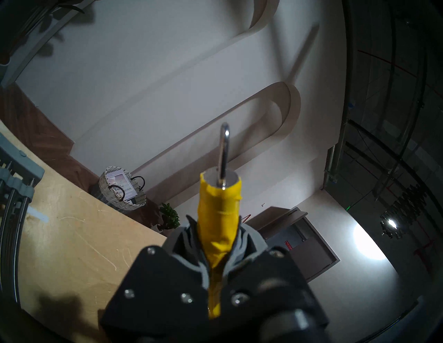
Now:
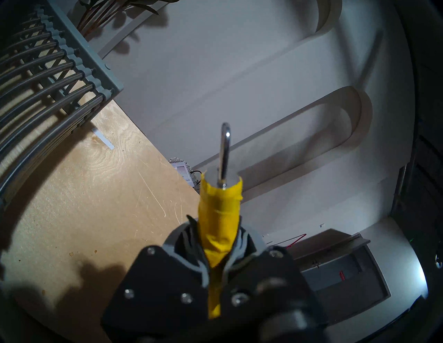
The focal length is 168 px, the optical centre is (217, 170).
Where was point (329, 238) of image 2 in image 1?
[271, 214]
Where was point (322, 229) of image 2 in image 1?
[264, 208]
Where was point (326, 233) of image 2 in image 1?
[268, 211]
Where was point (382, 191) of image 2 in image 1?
[313, 169]
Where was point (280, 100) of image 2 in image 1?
[215, 97]
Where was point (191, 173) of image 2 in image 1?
[131, 180]
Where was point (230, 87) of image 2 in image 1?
[163, 86]
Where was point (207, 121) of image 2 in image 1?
[143, 122]
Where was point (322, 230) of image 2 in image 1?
[264, 208]
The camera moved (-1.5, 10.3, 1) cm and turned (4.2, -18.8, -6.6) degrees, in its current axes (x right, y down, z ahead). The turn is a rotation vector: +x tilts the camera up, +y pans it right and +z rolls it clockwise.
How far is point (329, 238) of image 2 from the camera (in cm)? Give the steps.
In image 1: (271, 214)
Lens distortion: too large to triangulate
Depth ≈ 325.0 cm
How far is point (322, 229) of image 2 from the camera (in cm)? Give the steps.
In image 1: (264, 208)
Lens distortion: too large to triangulate
Depth ≈ 300.2 cm
